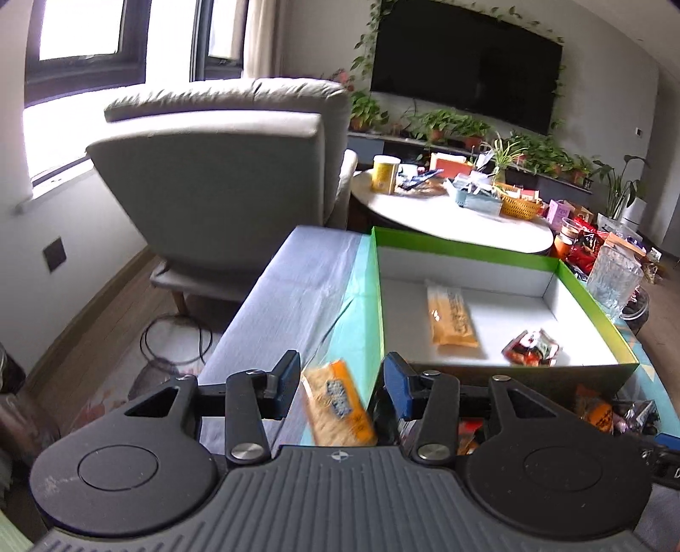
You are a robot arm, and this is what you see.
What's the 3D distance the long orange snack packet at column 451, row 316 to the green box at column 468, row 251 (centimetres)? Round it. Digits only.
10
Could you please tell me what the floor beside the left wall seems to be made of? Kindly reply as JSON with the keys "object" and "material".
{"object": "floor", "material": "wood or wood-look boards"}
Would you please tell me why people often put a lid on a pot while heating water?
A lid keeps the heat in, so the water boils sooner.
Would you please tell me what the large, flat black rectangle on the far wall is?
It is a television mounted on the wall.
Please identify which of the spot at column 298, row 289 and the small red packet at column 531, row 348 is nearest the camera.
small red packet
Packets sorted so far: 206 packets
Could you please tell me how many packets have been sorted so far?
206 packets
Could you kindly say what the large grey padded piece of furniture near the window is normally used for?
It is normally used for sitting and relaxing.
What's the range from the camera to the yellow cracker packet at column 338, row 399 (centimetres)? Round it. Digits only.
20
